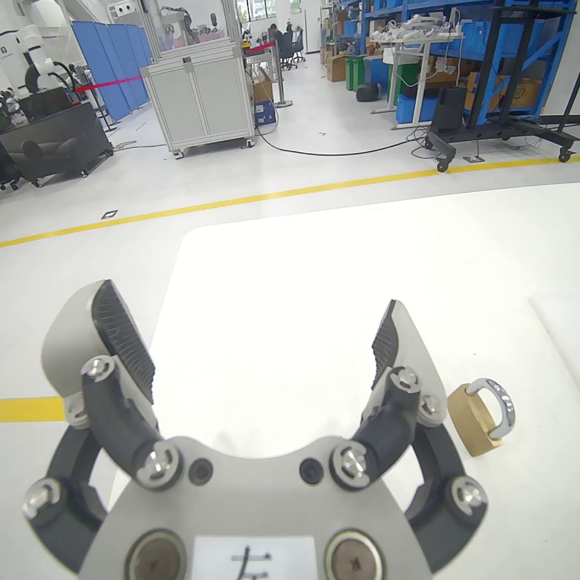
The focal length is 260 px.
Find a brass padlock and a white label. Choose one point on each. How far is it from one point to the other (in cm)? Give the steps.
Brass padlock: pixel (474, 423), depth ~ 18.0 cm
White label: pixel (220, 556), depth ~ 4.4 cm
Gap in the image plane ~ 16.6 cm
Depth gap = 18.0 - 4.4 = 13.6 cm
Total distance = sqrt(gap in the image plane**2 + depth gap**2) = sqrt(16.6**2 + 13.6**2) = 21.5 cm
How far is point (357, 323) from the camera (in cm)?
28.0
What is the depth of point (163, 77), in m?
2.35
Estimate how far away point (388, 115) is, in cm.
282.5
